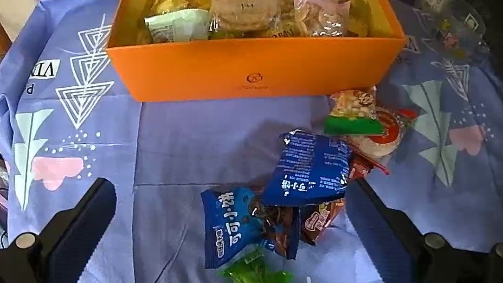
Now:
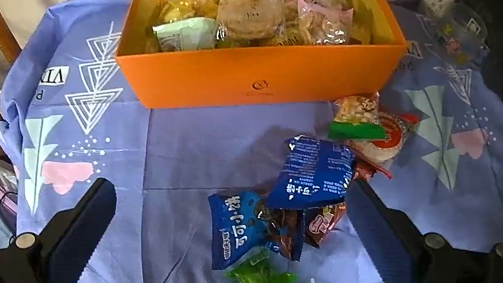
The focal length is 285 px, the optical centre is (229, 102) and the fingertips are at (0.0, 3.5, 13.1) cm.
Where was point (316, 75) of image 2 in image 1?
[312, 68]
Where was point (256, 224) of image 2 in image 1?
[251, 221]
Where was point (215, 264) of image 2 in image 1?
[208, 263]
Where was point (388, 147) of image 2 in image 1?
[385, 143]
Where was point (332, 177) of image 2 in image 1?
[328, 173]
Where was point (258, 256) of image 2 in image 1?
[252, 254]
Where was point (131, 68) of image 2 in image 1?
[122, 61]
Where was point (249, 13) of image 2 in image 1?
[243, 4]
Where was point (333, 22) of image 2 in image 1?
[330, 15]
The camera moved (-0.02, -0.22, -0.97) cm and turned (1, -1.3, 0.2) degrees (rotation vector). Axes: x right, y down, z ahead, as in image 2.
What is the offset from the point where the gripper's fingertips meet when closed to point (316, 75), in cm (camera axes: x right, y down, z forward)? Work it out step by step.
Match in image 1: (312, 68)
Lens distortion: small
Without the rotation = (312, 68) rotated by (-1, 1.3, -0.2) degrees = (319, 73)
Disparity in x = 319 - 316 = 3 px, too small to triangulate
Depth by eye ≈ 32.3 cm
Right of the camera ≈ 10.2 cm
Down from the camera ≈ -3.1 cm
From the fingertips = (right, down, depth) - fingertips = (10.2, -3.1, 32.3) - (0.0, 3.5, 13.1) = (10.2, -6.6, 19.2) cm
Between the fingers? no
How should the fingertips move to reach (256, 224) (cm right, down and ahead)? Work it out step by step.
Match in image 1: (251, 221)
Lens distortion: small
Without the rotation = (251, 221) rotated by (-1, 1.3, -0.2) degrees = (258, 227)
Disparity in y = 227 - 224 = 3 px, too small to triangulate
Depth by eye ≈ 26.9 cm
Right of the camera ≈ 2.7 cm
Down from the camera ≈ 12.3 cm
From the fingertips = (right, down, depth) - fingertips = (2.7, 12.3, 26.9) - (0.0, 3.5, 13.1) = (2.7, 8.8, 13.8) cm
Between the fingers? no
